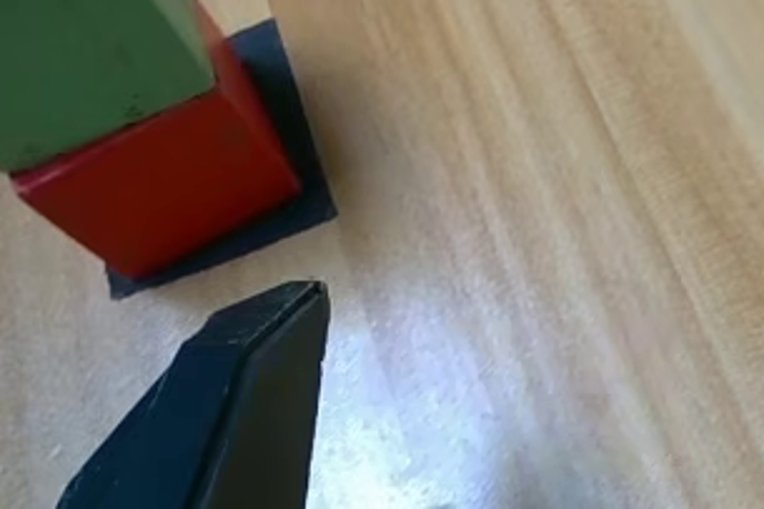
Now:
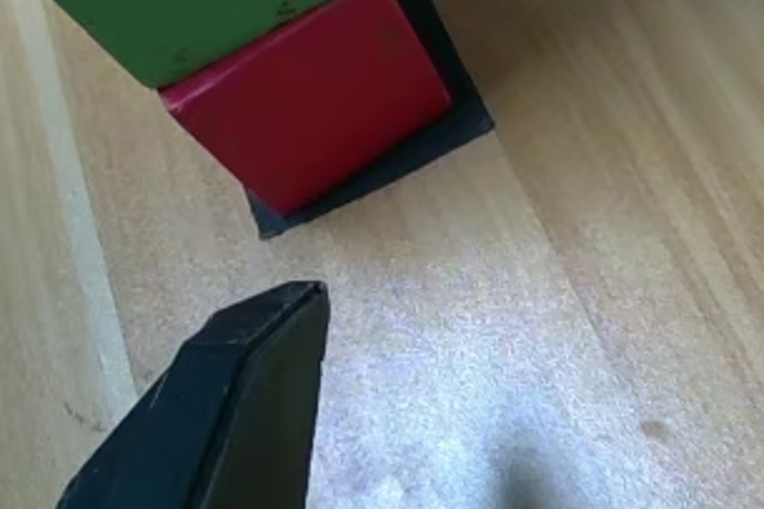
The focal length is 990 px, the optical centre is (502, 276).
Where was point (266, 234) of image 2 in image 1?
[117, 295]
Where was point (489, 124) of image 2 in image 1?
[332, 211]
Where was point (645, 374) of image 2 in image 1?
[437, 465]
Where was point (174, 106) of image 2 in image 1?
[22, 189]
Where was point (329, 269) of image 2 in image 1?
[169, 335]
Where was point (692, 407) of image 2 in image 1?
[474, 499]
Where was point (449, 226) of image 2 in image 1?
hidden
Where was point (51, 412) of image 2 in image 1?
out of view
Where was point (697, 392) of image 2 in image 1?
[480, 486]
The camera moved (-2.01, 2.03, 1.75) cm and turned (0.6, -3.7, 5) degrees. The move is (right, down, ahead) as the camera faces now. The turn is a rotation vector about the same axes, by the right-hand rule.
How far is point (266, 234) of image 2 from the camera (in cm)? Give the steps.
In image 1: (117, 295)
Lens distortion: small
Without the rotation = (117, 295) rotated by (-0.6, 3.7, -5) degrees = (192, 335)
Disparity in y = 335 - 234 = 101 px
Pixels from centre = 335 - 276 = 59 px
Depth = (focal length · move down - pixels from centre · move ahead) / disparity = (990 · 2.03 - 59 · 1.75) / 101 = (2009.7 - 103.25) / 101 = 1906.45 / 101 = 18.9 cm
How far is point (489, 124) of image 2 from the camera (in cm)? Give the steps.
In image 1: (332, 211)
Lens distortion: small
Without the rotation = (332, 211) rotated by (-0.6, 3.7, -5) degrees = (393, 234)
Disparity in y = 234 - 124 = 110 px
Pixels from centre = 234 - 276 = -42 px
Depth = (focal length · move down - pixels from centre · move ahead) / disparity = (990 · 2.03 - (-42) · 1.75) / 110 = (2009.7 - (-73.5)) / 110 = 2083.2 / 110 = 18.9 cm
